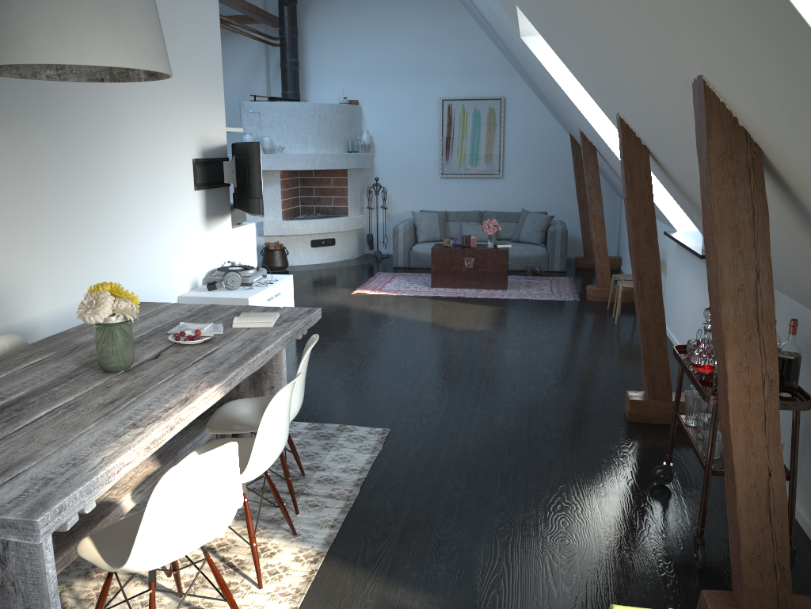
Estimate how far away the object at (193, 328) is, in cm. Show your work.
Edge pixels: (172, 328), (213, 324)
Physical size ≈ 20.8 cm
Apparent size = √((213 - 172)² + (328 - 324)²) = 41 px
Focal length ≈ 700 px
Distance from the camera = focal length · physical size / apparent size = 700 · 20.8 / 41 = 355.1 cm
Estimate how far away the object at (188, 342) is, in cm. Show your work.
Edge pixels: (168, 336), (210, 339)
Physical size ≈ 19.9 cm
Apparent size = √((210 - 168)² + (339 - 336)²) = 42 px
Distance from the camera = focal length · physical size / apparent size = 700 · 19.9 / 42 = 331.7 cm
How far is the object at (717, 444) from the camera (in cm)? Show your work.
Edge pixels: (717, 430), (717, 459)
Physical size ≈ 12.0 cm
Apparent size = 459 - 430 = 29 px
Distance from the camera = focal length · physical size / apparent size = 700 · 12.0 / 29 = 289.7 cm
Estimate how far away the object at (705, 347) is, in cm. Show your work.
Edge pixels: (705, 308), (712, 373)
Physical size ≈ 28.2 cm
Apparent size = √((712 - 705)² + (373 - 308)²) = 65 px
Distance from the camera = focal length · physical size / apparent size = 700 · 28.2 / 65 = 303.7 cm
